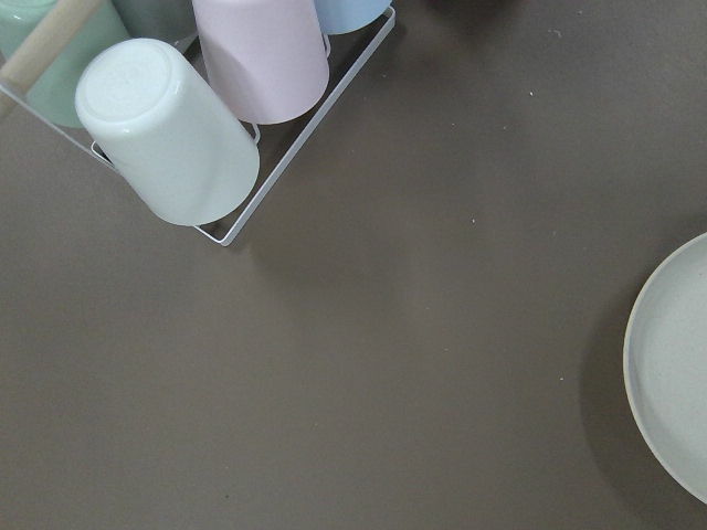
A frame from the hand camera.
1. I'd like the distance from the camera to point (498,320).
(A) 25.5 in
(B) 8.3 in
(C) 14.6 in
C
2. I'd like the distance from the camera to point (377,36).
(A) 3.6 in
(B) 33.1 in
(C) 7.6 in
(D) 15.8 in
D
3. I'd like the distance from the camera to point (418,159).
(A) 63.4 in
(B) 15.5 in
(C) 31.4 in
B
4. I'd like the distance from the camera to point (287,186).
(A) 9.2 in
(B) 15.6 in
B
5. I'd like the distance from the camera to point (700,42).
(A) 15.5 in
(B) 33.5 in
A
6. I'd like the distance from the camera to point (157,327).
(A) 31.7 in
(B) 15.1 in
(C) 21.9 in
B
